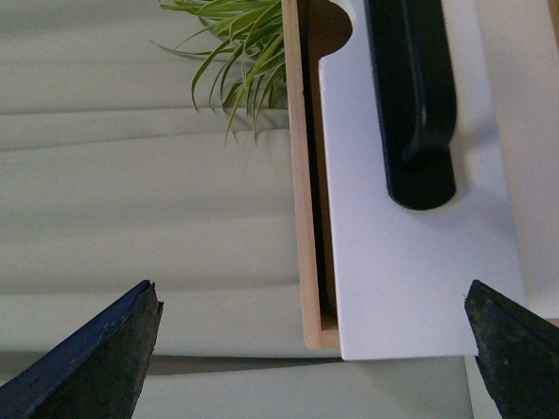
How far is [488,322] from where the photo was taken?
0.296 feet

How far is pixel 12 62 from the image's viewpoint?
1.969 feet

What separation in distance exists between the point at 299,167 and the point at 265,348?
11.68 inches

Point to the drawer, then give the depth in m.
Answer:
(413, 269), 0.160 m

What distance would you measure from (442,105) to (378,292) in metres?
0.078

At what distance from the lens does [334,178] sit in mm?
173

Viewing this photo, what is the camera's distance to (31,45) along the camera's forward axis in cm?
61.9

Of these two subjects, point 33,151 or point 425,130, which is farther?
point 33,151

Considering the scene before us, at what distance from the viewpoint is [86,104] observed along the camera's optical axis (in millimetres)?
572

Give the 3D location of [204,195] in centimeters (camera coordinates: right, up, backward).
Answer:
(-10.7, 2.0, -54.2)

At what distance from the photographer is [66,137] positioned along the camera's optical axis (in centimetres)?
55.1

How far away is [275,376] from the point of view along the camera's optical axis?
0.456m

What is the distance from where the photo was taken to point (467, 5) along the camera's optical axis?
0.611 ft

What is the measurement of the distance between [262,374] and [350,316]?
0.341 meters

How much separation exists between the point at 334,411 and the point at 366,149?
384 millimetres

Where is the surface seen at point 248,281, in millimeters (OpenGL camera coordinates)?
(-43, -99, -521)

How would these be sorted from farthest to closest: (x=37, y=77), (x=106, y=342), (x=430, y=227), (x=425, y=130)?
(x=37, y=77)
(x=430, y=227)
(x=425, y=130)
(x=106, y=342)

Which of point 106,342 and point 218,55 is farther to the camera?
point 218,55
